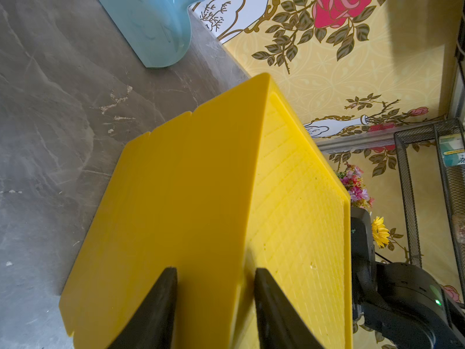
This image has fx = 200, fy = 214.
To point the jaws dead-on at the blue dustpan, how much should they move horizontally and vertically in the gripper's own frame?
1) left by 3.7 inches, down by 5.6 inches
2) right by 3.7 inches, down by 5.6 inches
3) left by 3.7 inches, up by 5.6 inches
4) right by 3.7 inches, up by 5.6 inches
3
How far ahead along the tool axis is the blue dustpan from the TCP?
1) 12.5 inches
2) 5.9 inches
1
